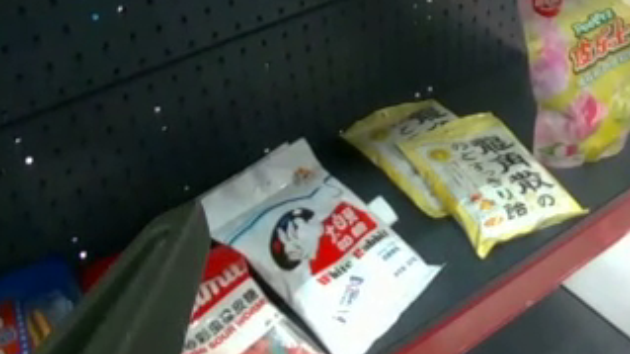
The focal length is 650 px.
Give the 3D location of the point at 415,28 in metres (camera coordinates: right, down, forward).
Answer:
(0.117, -0.165, 0.744)

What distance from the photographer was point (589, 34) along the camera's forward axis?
60.8cm

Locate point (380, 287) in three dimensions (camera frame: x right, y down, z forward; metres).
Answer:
(0.057, 0.096, 0.542)

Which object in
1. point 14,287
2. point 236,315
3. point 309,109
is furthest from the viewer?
point 309,109

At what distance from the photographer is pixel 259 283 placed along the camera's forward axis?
0.571 meters

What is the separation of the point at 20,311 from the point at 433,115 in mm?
452

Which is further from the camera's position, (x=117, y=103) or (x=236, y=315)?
(x=117, y=103)

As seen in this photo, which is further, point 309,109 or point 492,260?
point 309,109

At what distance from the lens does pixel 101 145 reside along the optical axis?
0.611 m

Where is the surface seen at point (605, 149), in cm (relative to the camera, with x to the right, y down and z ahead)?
(31.0, -3.0, 65.7)

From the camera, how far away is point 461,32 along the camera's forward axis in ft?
2.567

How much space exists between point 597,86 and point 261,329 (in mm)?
404

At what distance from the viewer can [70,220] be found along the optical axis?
625 mm

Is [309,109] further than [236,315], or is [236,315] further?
[309,109]

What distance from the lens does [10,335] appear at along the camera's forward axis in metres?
0.543

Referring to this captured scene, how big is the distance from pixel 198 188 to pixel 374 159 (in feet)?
0.606

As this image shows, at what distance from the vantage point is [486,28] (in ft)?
2.624

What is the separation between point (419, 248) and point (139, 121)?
11.02 inches

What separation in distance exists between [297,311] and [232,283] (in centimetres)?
5.8

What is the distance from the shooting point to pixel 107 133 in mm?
611

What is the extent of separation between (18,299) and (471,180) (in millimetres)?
418

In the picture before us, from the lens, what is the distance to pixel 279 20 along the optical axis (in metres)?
0.652

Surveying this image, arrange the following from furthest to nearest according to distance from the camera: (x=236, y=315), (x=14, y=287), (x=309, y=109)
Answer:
(x=309, y=109) > (x=14, y=287) > (x=236, y=315)
